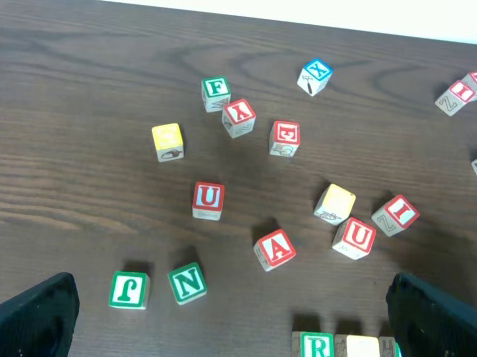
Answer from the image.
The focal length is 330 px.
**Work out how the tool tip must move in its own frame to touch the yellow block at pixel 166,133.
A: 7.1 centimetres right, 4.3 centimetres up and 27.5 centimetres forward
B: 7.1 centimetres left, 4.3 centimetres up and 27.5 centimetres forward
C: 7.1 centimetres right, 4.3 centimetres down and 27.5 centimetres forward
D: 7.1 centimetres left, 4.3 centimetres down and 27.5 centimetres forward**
D

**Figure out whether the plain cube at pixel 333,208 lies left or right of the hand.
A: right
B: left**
A

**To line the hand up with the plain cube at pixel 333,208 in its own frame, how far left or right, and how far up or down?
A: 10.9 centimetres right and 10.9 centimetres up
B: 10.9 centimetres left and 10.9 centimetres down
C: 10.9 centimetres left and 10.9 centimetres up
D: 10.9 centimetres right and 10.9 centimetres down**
D

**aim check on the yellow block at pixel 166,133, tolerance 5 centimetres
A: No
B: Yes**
A

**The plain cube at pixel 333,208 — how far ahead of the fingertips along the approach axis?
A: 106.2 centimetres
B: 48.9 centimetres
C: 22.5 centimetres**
C

